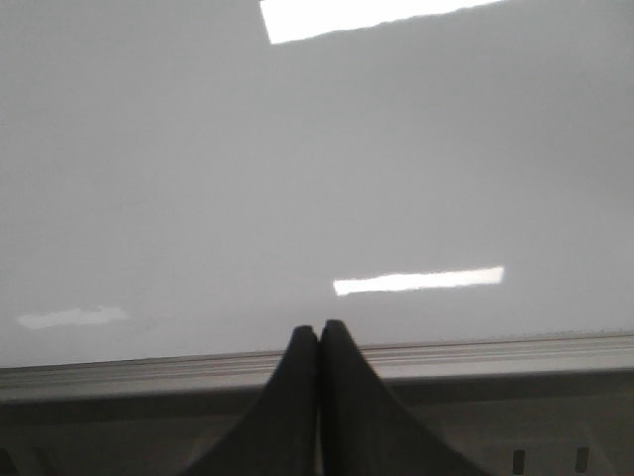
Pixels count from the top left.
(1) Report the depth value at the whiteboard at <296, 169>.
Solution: Around 27.8 cm.
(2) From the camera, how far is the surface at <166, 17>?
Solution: Around 30.1 cm.
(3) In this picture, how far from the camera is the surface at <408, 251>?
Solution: Around 26.4 cm.
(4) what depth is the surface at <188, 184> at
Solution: Around 28.7 cm.
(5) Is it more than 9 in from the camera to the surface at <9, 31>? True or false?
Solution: True.
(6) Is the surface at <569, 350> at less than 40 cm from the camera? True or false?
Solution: True.
